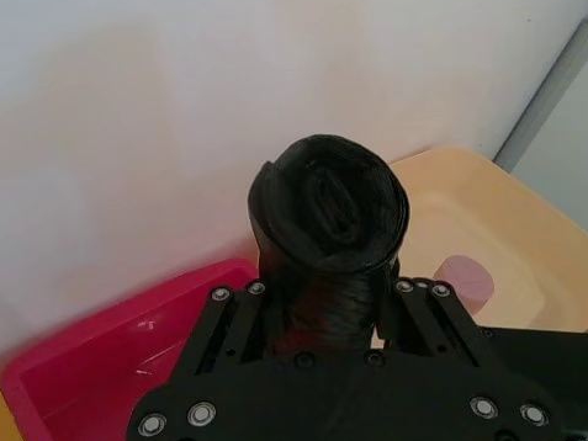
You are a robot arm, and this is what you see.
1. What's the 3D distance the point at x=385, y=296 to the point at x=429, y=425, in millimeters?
58 mm.
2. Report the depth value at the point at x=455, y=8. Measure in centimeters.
40.1 cm.
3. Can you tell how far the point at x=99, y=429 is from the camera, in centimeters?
34.1 cm.
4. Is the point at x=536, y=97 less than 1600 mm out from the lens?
Yes.
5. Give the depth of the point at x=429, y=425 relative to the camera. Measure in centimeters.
10.0 cm.
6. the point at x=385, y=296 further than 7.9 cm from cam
Yes.
